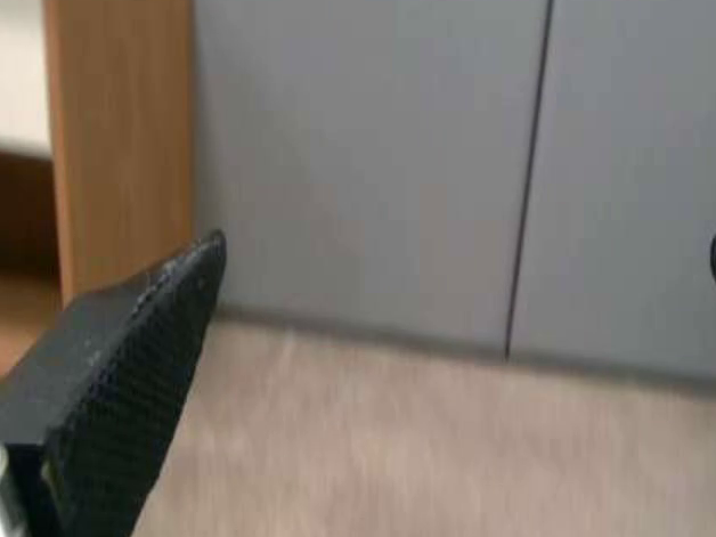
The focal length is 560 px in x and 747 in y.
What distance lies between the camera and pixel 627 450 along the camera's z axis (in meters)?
0.761

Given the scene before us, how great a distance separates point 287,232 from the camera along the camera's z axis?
38.68 inches

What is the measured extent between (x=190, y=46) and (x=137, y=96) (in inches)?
6.02

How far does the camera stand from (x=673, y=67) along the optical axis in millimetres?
754

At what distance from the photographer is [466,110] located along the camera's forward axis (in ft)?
2.781

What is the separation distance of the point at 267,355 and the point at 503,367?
0.386 meters

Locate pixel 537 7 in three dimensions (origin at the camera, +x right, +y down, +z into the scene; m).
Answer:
(0.262, -0.287, 0.777)

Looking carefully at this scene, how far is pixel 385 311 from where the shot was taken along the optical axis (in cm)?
98.8

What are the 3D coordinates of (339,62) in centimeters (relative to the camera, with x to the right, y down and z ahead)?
(-2.9, -24.4, 87.1)

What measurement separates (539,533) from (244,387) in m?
0.433

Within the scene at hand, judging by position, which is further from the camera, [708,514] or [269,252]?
[269,252]

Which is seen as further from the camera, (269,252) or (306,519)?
(269,252)

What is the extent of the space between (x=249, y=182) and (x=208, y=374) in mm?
258

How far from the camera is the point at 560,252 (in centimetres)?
88.2

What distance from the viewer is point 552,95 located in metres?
0.809

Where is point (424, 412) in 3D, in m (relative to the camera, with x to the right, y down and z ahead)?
(0.097, 0.155, 0.809)

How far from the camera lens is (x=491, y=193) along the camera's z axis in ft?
2.886

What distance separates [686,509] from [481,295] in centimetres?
38.8

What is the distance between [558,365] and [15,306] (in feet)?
2.791

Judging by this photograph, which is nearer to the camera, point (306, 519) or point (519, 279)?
point (306, 519)

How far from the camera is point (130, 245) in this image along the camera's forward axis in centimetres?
83.4
